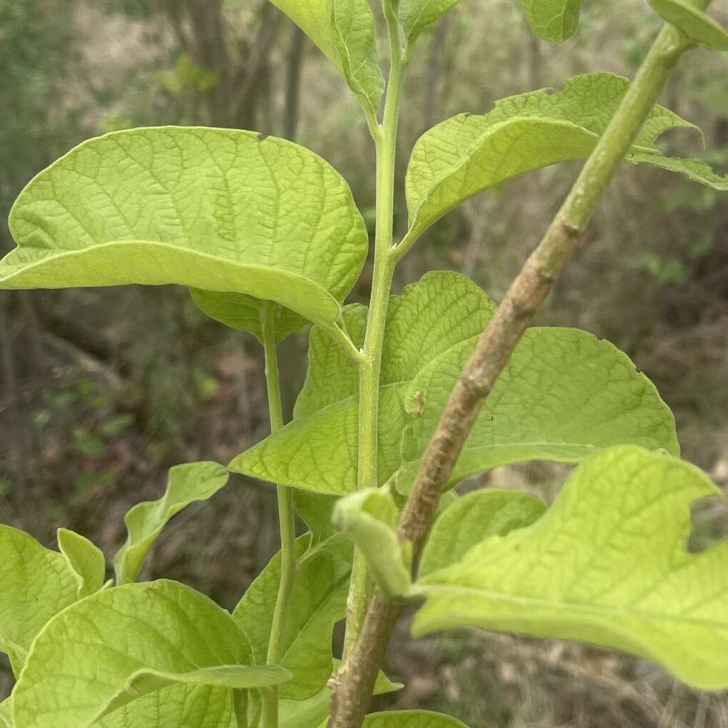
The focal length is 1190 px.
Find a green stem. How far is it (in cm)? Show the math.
Location: (375, 309)
Edge pixels: (348, 648), (388, 5)
Apparent size = √((388 - 348)² + (648 - 5)²) = 644 px
Actual size ≈ 17.2 cm
Depth = focal length · actual size / apparent size = 1190 · 17.2 / 644 = 31.8 cm
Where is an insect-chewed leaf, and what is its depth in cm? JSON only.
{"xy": [633, 578], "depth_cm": 22.9}
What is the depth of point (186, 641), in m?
0.307
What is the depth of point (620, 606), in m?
0.226
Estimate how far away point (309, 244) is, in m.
0.319
